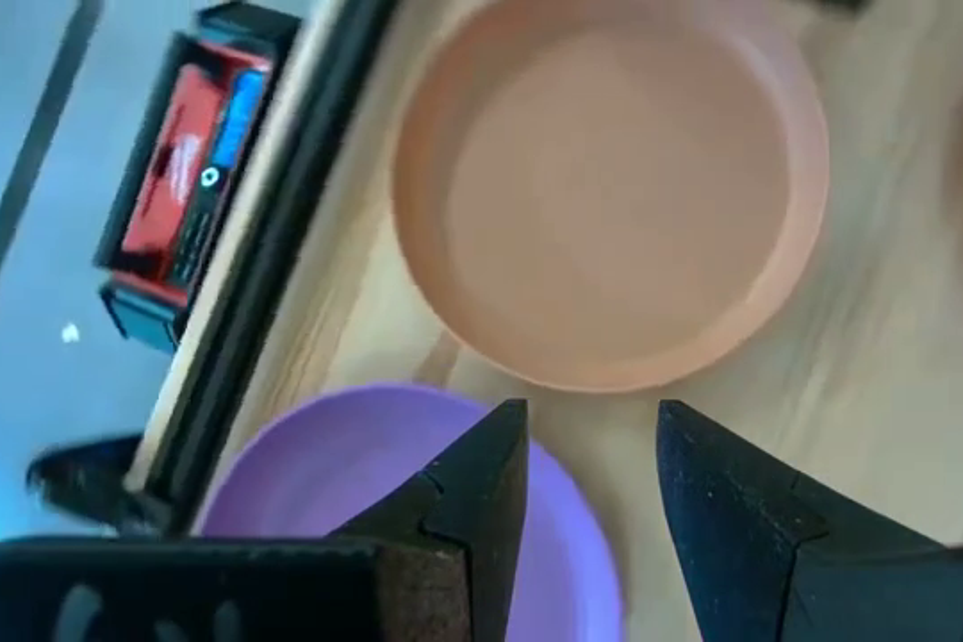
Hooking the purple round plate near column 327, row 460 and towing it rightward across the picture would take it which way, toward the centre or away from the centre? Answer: toward the centre
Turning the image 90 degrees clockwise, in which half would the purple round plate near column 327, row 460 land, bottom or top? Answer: top
